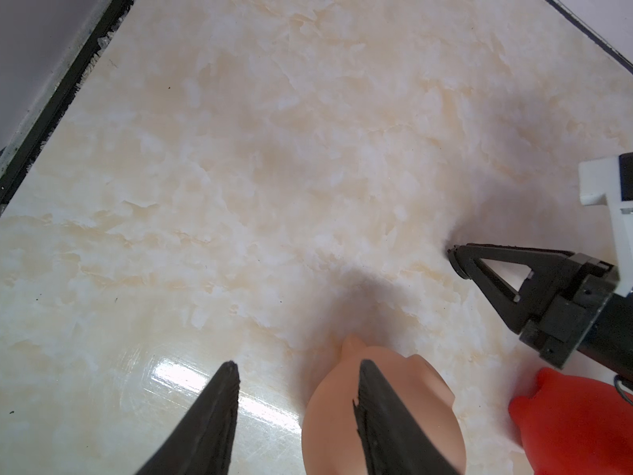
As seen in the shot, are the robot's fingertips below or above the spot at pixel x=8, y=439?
In the shot, the robot's fingertips are above the spot at pixel x=8, y=439.
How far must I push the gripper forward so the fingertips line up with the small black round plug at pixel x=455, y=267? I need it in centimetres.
I'd say 16.5cm.
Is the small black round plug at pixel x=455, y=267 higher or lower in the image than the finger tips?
The small black round plug at pixel x=455, y=267 is higher in the image.
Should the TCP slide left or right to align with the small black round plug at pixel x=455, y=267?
Hmm, right.
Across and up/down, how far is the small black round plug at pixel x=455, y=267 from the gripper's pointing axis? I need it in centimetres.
Shift 16.7cm right and 7.0cm down.
